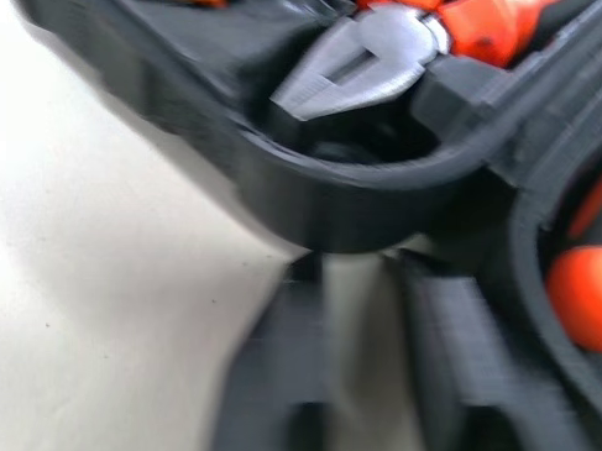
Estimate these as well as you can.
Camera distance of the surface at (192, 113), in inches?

The surface at (192, 113) is at a depth of 3.2 in.

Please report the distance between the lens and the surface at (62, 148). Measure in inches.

In camera coordinates, the surface at (62, 148) has a depth of 4.3 in.

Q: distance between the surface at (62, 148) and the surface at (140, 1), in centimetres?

Measured point to point, the surface at (62, 148) and the surface at (140, 1) are 3.6 cm apart.

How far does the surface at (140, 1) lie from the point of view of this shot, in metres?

The distance from the camera to the surface at (140, 1) is 0.096 m.

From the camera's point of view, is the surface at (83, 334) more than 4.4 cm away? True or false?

True

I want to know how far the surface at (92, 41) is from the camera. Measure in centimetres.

The z-distance from the camera to the surface at (92, 41) is 9.4 cm.

